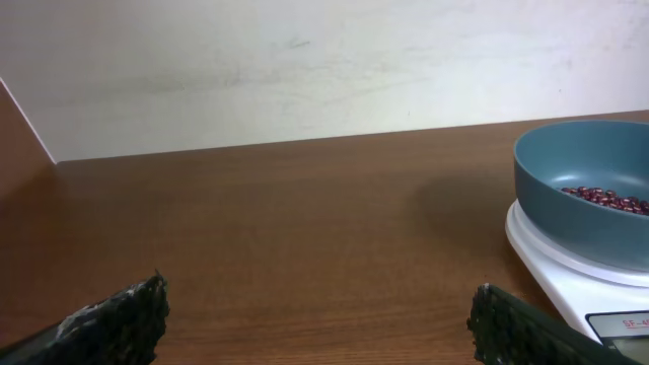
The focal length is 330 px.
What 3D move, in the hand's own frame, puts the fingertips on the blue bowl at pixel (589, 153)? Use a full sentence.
The gripper should go 10.8 inches right, 1.9 inches down and 9.7 inches forward.
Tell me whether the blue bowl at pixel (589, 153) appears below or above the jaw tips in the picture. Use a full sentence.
In the picture, the blue bowl at pixel (589, 153) is above the jaw tips.
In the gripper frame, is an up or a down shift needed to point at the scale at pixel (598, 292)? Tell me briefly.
Move the gripper down.
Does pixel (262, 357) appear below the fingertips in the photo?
Yes.
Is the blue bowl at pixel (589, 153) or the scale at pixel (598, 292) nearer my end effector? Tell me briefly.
The scale is the closer one.
